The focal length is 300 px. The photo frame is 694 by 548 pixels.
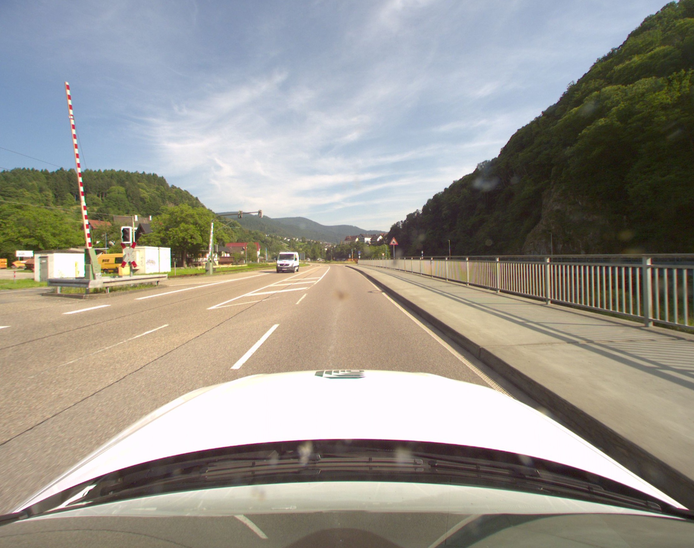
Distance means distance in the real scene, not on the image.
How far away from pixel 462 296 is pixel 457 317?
2.99m

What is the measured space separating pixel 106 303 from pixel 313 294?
7.31m

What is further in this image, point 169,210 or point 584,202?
point 584,202

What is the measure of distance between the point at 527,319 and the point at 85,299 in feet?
47.0

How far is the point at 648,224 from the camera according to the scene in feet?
213

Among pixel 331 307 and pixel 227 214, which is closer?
pixel 331 307

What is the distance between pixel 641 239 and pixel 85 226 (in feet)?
288

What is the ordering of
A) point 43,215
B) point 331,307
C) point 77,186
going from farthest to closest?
point 43,215, point 77,186, point 331,307

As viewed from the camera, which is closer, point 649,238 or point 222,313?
point 222,313

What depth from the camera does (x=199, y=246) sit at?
57117mm

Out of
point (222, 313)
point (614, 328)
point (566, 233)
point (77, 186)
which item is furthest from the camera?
point (566, 233)

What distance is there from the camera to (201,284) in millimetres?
18245

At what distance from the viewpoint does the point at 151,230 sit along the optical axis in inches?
2075

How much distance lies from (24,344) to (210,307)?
14.3 ft

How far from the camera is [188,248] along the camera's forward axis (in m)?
55.9

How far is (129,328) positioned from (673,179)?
254ft

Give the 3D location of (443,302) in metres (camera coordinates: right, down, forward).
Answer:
(2.72, 0.78, 8.74)

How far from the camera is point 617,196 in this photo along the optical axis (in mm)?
74571

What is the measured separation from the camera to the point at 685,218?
6069 centimetres

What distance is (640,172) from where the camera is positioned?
57966mm

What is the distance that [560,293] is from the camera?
7.29m

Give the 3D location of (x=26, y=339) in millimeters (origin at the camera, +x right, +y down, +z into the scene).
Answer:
(-6197, 1251, 5674)

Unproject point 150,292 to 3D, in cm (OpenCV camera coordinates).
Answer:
(-900, 83, 1348)
